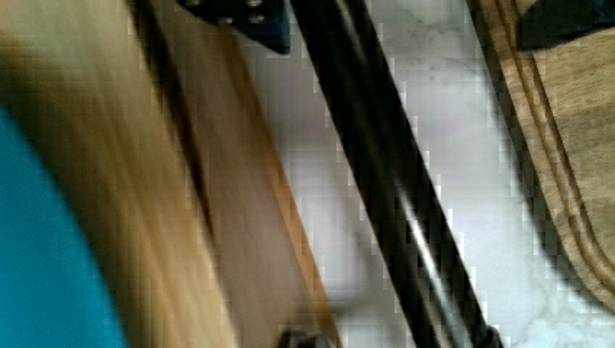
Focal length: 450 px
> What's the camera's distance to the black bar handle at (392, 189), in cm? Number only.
12.1
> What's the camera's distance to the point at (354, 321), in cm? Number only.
21.1
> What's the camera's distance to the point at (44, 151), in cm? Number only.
9.3
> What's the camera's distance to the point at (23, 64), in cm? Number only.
9.6
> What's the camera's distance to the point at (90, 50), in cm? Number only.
9.5
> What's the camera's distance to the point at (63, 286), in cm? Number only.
7.5
